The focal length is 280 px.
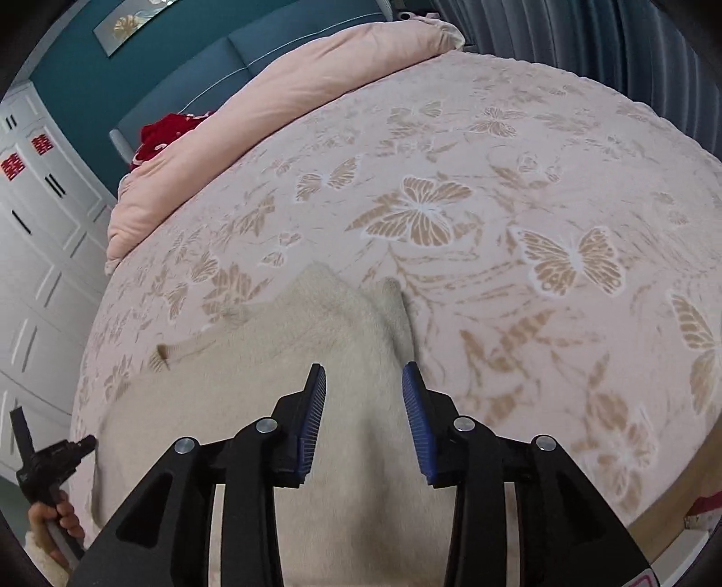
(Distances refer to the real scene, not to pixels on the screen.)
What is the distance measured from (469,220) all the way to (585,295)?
0.467ft

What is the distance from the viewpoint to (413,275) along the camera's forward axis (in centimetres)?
25.5

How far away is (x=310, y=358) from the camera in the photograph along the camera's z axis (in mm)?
234

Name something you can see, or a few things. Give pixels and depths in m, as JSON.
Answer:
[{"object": "pink duvet roll", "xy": [289, 95], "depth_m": 0.755}]

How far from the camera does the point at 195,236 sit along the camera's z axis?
543 millimetres

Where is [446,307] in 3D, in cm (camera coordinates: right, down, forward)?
(6.9, 0.3, 22.4)

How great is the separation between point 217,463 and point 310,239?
312mm

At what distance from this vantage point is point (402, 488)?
153mm

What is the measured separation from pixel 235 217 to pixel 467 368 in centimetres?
49.3

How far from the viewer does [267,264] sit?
0.354m

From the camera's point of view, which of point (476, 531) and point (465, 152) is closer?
point (476, 531)

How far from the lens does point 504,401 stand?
164 millimetres

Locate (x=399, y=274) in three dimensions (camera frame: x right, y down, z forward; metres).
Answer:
(0.035, -0.028, 0.263)

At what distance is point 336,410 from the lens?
0.200m

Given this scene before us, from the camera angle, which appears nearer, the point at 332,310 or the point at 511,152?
the point at 332,310

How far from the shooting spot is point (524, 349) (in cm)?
17.8

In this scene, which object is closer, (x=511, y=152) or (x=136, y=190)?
(x=511, y=152)

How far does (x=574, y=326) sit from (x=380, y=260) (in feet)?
0.632
